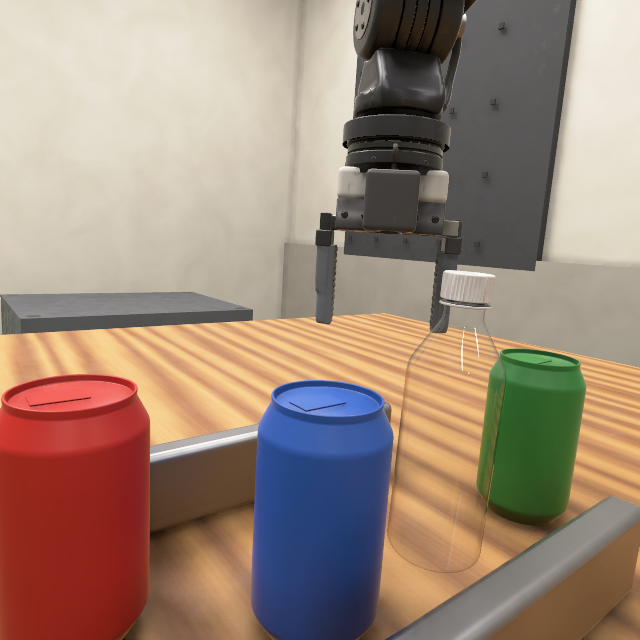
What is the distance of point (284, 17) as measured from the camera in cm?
362.8

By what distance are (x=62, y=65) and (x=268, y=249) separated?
5.814 ft

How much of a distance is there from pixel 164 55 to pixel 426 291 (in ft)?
7.492

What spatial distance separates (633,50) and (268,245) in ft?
8.490

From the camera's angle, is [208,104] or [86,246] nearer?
[86,246]

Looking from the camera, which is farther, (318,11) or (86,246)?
(318,11)

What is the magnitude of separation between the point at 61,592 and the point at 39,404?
7.8 cm

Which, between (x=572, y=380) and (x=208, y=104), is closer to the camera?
(x=572, y=380)

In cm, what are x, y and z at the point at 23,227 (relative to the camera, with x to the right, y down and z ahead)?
(-173.7, -54.2, 283.2)

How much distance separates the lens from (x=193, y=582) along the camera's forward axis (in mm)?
272

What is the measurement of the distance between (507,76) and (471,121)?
25.7 cm

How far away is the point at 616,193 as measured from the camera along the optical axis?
2.051 m

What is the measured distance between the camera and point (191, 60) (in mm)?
3263

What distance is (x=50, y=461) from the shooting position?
0.190 metres

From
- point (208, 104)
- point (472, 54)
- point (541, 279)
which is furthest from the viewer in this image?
point (208, 104)

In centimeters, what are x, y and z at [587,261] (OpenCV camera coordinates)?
(119.3, -26.1, 215.6)

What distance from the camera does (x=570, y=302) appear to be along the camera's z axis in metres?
2.174

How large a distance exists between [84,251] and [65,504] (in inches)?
126.58

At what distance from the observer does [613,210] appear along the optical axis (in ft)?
6.768

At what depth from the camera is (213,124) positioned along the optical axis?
134.98 inches

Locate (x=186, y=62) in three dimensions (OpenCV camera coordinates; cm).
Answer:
(-89.6, -172.8, 324.5)

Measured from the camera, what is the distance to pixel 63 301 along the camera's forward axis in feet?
7.536

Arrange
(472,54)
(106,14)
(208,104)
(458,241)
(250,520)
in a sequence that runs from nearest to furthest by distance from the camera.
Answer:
(458,241)
(250,520)
(472,54)
(106,14)
(208,104)
